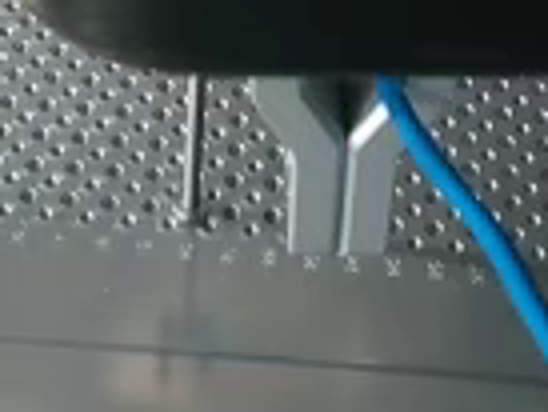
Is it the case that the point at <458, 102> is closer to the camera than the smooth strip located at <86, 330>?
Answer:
no
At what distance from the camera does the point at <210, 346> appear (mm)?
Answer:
approximately 548 millimetres
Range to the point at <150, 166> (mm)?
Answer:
approximately 607 millimetres
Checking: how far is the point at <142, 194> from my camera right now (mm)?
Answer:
approximately 596 millimetres
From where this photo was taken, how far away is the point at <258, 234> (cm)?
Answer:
approximately 58.8 centimetres
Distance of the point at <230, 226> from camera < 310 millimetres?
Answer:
no
